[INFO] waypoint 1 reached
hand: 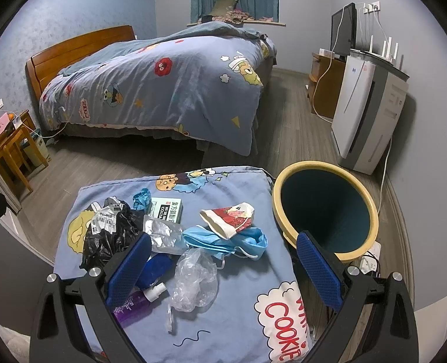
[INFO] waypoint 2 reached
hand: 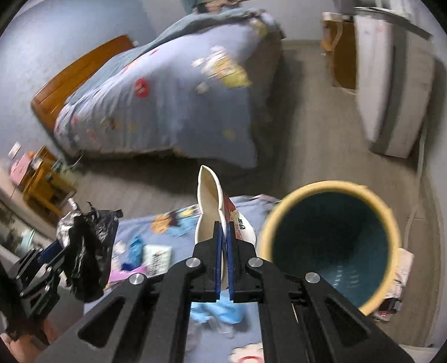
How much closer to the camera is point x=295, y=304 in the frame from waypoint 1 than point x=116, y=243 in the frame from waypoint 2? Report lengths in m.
0.194 meters
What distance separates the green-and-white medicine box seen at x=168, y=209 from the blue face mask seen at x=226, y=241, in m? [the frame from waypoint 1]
0.147 meters
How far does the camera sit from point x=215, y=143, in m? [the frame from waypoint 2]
0.505 meters
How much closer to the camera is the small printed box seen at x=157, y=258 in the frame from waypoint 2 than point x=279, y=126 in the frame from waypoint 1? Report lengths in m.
0.734 meters
